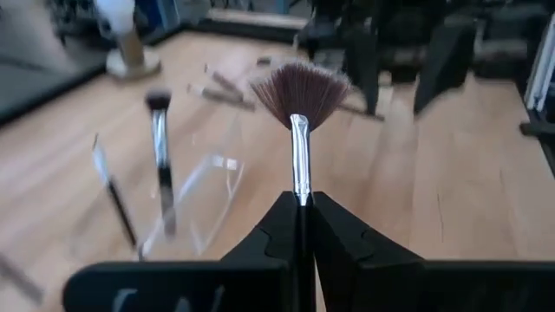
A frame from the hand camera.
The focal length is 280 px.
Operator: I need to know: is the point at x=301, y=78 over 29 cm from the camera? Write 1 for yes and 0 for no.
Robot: 0
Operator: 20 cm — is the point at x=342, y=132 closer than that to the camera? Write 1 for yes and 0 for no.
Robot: 0
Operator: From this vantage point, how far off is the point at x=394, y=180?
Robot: Somewhere near 32.6 cm.
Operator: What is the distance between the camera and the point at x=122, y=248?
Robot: Around 26.8 cm.
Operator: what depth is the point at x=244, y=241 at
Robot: Looks like 6.8 cm.
